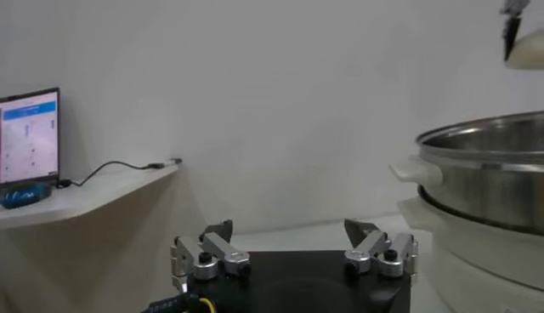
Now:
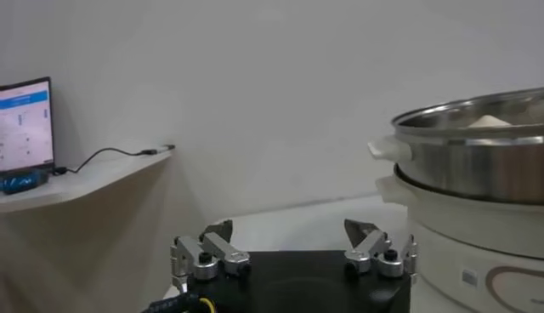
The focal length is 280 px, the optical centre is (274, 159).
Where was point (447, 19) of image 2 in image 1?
[465, 36]
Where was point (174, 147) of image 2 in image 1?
[181, 161]
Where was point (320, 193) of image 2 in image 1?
[332, 212]
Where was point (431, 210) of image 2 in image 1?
[463, 239]
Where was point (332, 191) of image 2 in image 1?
[344, 210]
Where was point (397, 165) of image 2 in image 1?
[421, 187]
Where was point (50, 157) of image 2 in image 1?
[55, 169]
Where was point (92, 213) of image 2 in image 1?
[94, 227]
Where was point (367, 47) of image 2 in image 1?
[382, 63]
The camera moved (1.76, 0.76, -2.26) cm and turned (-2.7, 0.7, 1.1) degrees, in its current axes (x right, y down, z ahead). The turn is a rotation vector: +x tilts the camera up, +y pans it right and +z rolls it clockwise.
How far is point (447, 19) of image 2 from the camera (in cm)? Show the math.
Same point in image 1: (465, 36)
Lens distortion: small
With the camera's turn undone = (465, 36) rotated by (2.7, -0.7, -1.1) degrees = (462, 17)
Parallax in x = 462 - 447 = 15 px
Pixels from centre = 462 - 274 = 188 px
Depth = (focal length * move right - pixels from centre * move ahead) / parallax = (280 * 1.76 - 188 * (-2.26)) / 15 = (492.8 - (-424.88)) / 15 = 917.68 / 15 = 61.2 cm
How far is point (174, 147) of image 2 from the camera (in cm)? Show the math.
Same point in image 1: (181, 161)
Lens distortion: small
With the camera's turn undone = (181, 161) rotated by (2.7, -0.7, -1.1) degrees = (177, 150)
Parallax in x = 177 - 174 = 3 px, too small to triangulate
Estimated depth ≈ 73.9 cm
